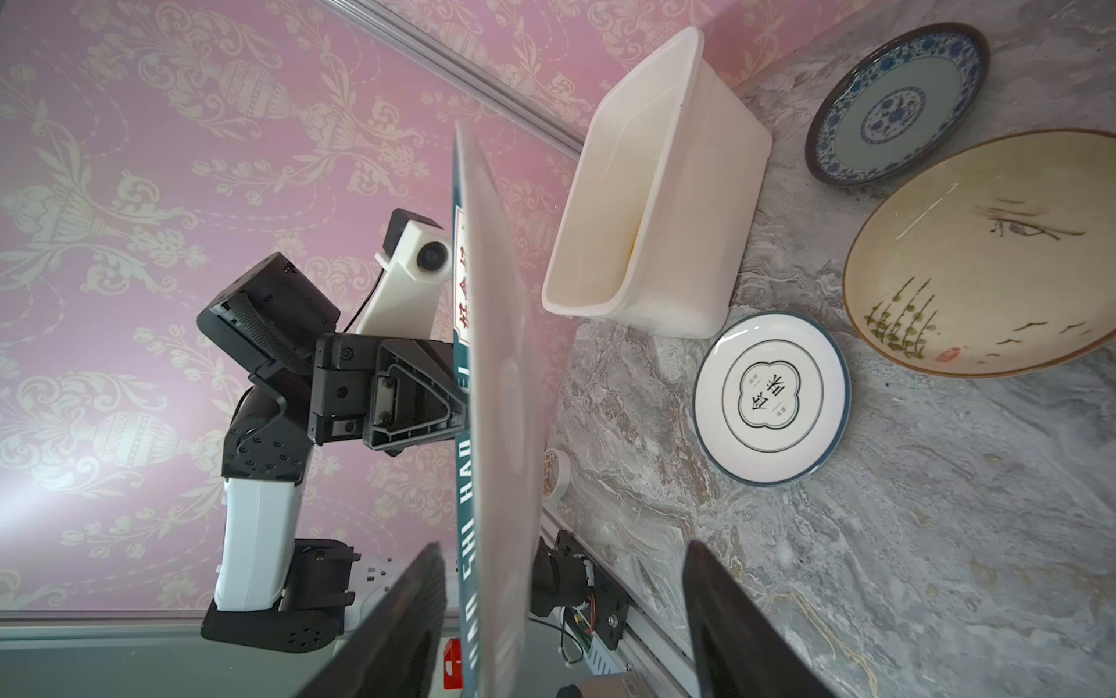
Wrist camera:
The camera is 41.3 cm above the tabletop.
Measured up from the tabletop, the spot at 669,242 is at 13.6 cm.
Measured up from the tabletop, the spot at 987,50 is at 1.7 cm.
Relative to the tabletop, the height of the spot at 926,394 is 0.0 cm.
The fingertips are 35.6 cm off the tabletop.
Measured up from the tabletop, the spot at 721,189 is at 7.4 cm.
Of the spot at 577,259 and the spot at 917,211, the spot at 577,259 is higher.
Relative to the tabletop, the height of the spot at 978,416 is 0.0 cm.
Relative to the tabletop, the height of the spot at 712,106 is 12.6 cm.
